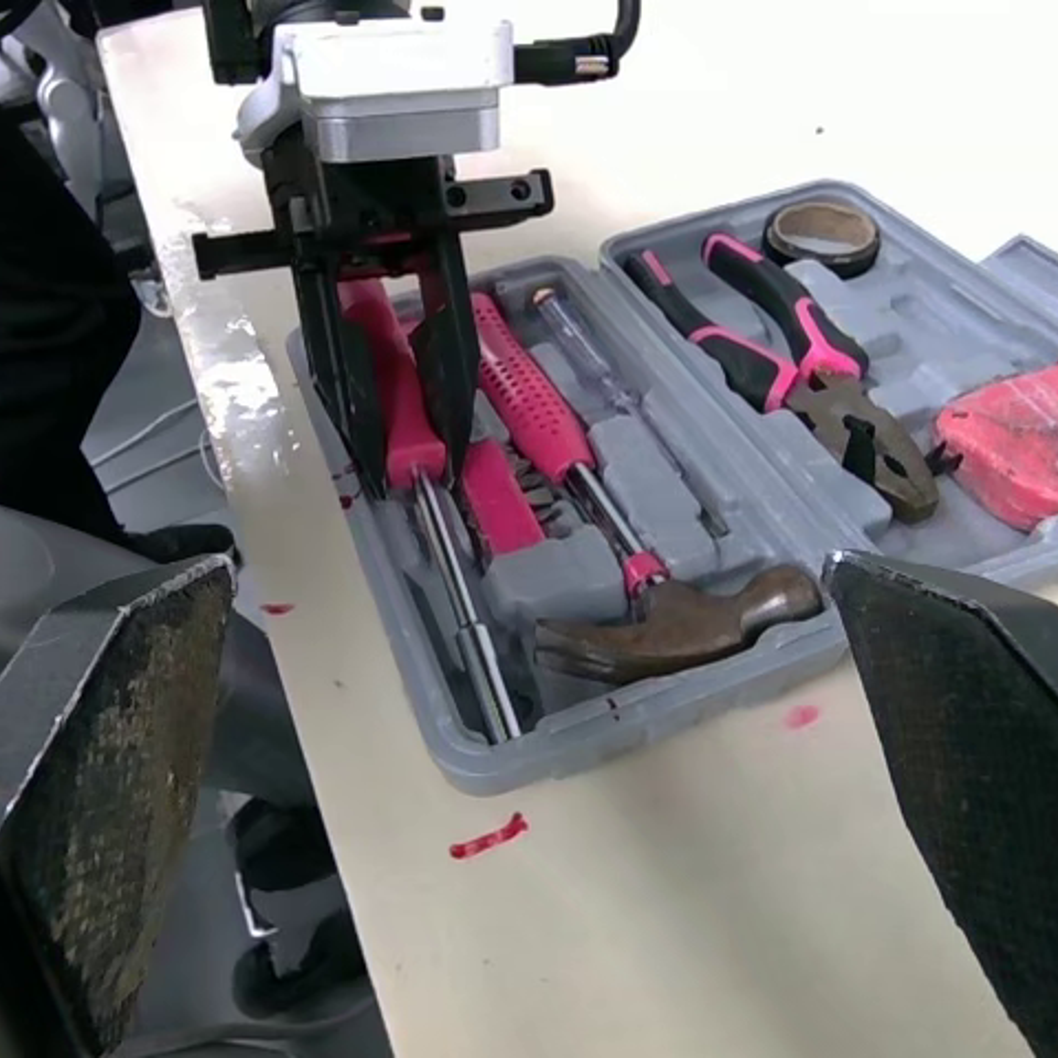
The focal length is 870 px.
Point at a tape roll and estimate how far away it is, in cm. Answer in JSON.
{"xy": [832, 232], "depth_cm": 34.3}
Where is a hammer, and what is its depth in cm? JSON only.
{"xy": [684, 627], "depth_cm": 22.4}
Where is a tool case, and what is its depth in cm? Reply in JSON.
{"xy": [728, 490], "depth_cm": 25.5}
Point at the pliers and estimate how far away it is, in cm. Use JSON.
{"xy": [816, 384], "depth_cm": 28.6}
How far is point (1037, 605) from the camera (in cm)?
7.3
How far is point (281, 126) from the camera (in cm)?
23.1
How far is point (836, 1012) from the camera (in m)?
0.179
